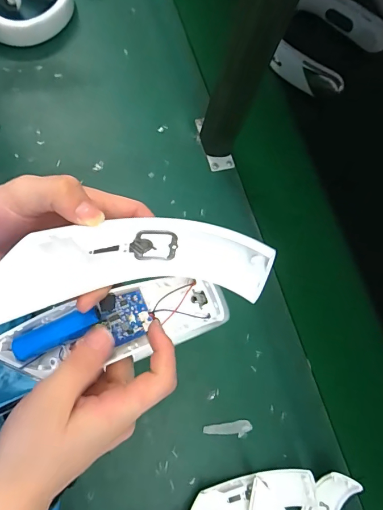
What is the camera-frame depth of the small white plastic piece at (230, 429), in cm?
50.5
